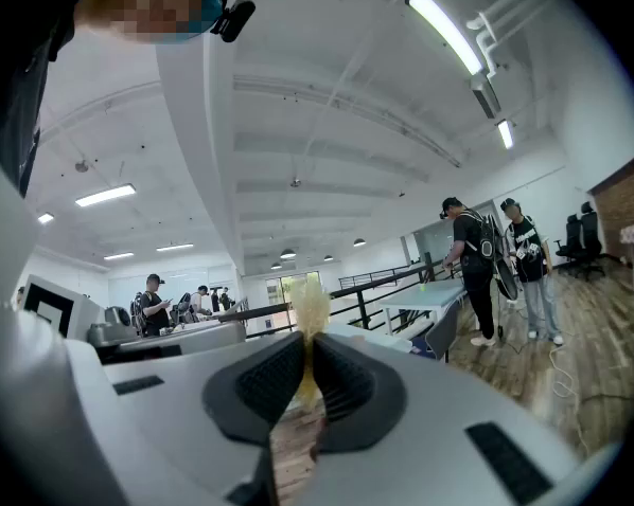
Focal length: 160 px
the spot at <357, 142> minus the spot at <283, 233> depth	-323 centimetres
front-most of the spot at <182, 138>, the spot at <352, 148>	the spot at <182, 138>
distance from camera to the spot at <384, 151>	321 centimetres
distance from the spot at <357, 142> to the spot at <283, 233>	413 centimetres
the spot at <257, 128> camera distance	209 centimetres
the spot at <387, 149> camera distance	314 centimetres
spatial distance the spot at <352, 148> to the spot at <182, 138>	318 centimetres
